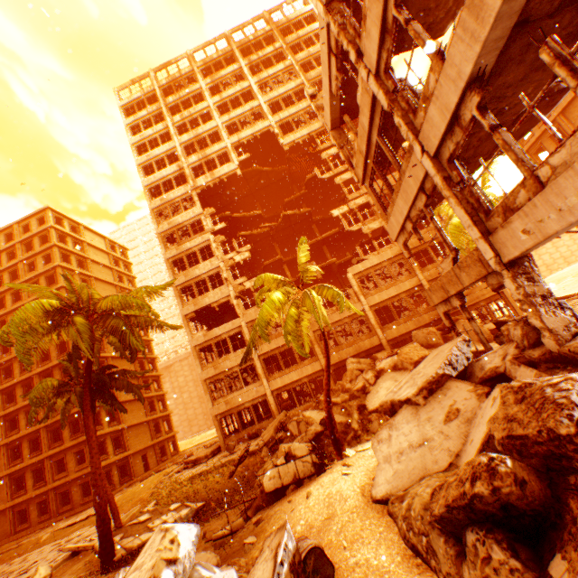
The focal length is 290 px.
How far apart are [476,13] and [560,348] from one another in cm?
599

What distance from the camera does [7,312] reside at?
35.9m

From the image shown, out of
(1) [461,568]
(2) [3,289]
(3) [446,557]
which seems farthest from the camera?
(2) [3,289]

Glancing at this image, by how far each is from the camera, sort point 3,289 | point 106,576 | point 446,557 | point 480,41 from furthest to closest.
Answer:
1. point 3,289
2. point 106,576
3. point 480,41
4. point 446,557

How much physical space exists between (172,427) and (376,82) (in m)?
49.2

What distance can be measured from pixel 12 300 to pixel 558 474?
5036cm

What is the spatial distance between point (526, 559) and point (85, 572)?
1493 cm

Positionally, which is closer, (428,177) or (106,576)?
(428,177)

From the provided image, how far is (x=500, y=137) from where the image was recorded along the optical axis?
5094mm

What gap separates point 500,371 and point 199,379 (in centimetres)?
7150

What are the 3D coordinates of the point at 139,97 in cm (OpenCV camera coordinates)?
(-1747, -2243, 3378)

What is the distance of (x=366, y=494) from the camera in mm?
6480

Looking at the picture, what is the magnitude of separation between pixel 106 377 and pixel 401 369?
15578 mm

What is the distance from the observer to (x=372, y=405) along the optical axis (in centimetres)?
1505

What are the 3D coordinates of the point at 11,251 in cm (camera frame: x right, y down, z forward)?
(-3697, -499, 3847)

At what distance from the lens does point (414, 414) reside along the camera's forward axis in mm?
7422

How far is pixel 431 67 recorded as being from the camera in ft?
19.5

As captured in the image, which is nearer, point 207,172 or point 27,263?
point 207,172

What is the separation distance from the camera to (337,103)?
12297 mm

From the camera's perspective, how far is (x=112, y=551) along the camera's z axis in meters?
10.5

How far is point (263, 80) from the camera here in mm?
31391

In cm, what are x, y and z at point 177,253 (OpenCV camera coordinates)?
(-1075, -344, 2784)

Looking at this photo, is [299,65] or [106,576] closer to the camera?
[106,576]
